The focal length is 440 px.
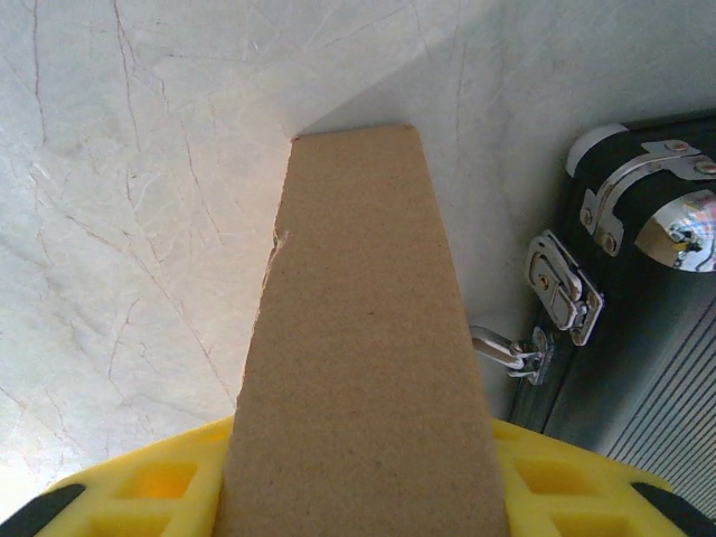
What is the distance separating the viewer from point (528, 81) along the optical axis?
5.54 inches

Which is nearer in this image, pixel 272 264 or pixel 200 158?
pixel 272 264

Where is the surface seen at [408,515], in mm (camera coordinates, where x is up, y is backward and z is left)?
(-32, -58, -8)

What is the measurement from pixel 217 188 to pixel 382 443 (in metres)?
0.115

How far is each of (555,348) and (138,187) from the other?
0.567ft

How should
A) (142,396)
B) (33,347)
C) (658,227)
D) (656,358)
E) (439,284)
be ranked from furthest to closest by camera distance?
(142,396) > (33,347) > (656,358) > (658,227) > (439,284)

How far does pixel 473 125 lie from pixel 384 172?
0.158ft

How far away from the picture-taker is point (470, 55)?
0.133m

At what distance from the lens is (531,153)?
0.159 metres

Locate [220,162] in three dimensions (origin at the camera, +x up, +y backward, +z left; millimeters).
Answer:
(36, -146, 44)

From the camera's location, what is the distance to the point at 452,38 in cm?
12.9

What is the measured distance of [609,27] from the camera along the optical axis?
0.133 meters

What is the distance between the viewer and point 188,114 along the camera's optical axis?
13.4 cm

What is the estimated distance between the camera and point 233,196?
155 mm

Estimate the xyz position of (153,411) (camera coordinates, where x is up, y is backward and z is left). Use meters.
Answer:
(-0.077, -0.238, 0.108)

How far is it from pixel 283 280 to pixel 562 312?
0.112 meters

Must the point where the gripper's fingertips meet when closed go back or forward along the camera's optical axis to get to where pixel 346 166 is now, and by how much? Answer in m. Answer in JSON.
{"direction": "forward", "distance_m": 0.032}

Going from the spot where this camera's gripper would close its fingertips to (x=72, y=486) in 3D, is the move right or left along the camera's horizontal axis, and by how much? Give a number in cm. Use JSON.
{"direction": "left", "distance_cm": 4.1}

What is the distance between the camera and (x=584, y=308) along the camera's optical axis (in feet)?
0.486

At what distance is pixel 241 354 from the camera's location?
0.702ft

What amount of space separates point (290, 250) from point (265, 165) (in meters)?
0.061

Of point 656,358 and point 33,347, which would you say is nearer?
point 656,358

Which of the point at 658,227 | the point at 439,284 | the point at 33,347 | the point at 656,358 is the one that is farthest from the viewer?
the point at 33,347

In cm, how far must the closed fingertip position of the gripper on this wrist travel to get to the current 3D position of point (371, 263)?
3.7

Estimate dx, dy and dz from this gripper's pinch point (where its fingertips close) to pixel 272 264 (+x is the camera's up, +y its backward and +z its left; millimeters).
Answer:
(36, -3, 18)

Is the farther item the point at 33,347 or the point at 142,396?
the point at 142,396

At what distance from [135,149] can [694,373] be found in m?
0.198
